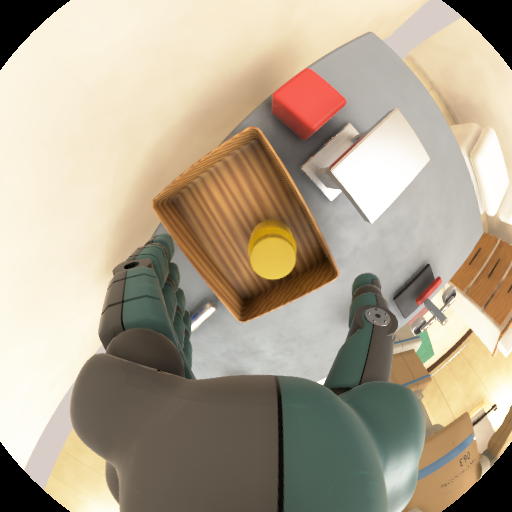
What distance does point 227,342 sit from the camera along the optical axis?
34.7cm

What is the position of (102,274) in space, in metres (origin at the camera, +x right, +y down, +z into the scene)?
(-0.533, 0.064, 0.510)

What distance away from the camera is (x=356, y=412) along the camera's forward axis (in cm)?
2.9

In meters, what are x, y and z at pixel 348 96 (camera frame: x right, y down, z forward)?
(0.127, -0.219, 0.174)

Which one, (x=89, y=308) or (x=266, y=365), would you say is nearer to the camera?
(x=266, y=365)

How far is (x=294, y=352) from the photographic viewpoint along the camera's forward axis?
0.349 metres

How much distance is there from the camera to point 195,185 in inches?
9.27

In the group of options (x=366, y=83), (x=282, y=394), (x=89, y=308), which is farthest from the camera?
(x=89, y=308)

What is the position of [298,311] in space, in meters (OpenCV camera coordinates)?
(0.072, 0.094, 0.307)

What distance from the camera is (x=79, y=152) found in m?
0.151

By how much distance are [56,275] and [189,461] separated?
0.486 m

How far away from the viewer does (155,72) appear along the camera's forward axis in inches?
5.84

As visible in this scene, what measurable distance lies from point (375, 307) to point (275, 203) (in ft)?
0.576

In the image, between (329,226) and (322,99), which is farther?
(329,226)

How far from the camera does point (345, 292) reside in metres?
0.288

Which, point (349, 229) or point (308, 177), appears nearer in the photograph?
point (308, 177)

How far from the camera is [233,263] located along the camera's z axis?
10.87 inches

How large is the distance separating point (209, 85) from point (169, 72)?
0.426 ft

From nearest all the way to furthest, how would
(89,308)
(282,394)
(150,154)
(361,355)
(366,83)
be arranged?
1. (282,394)
2. (361,355)
3. (366,83)
4. (150,154)
5. (89,308)

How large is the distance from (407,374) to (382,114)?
2.571 ft

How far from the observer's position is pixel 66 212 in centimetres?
19.9

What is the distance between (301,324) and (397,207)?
10.01 inches

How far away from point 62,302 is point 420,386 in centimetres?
116.9
